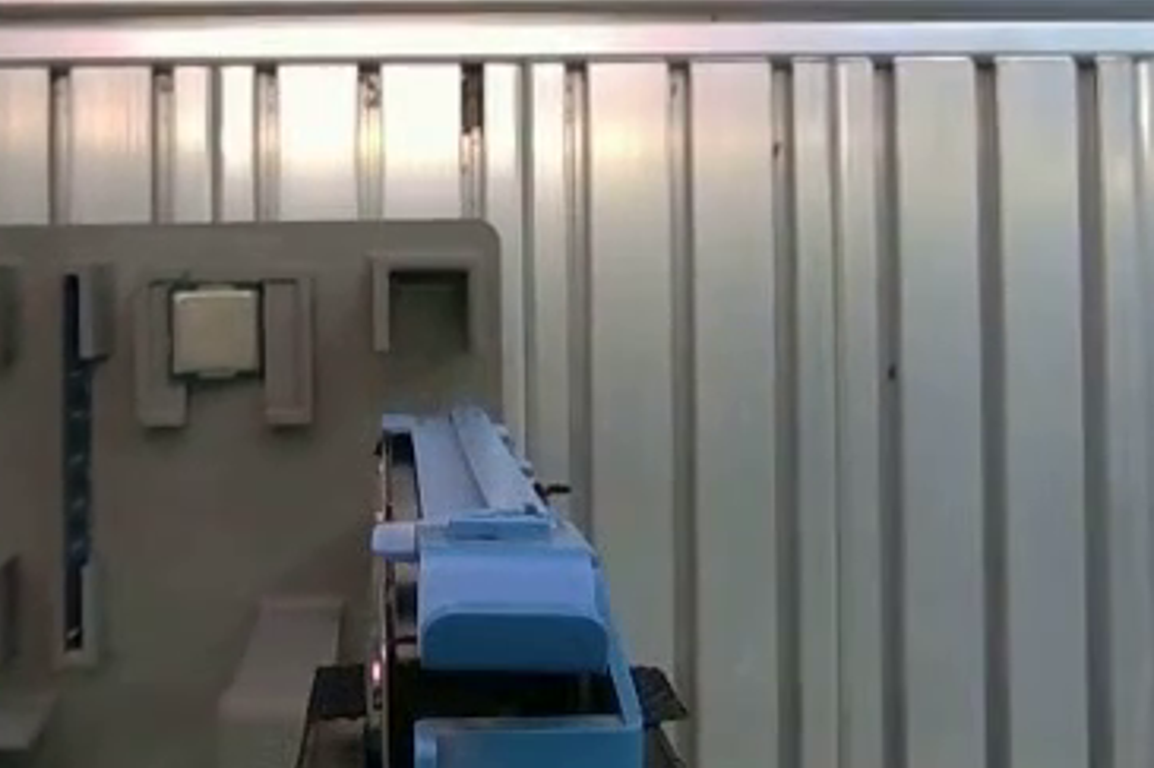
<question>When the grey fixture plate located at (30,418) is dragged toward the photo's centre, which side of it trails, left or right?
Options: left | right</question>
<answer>left</answer>
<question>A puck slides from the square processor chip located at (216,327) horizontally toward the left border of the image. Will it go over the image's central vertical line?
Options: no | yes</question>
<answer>no</answer>
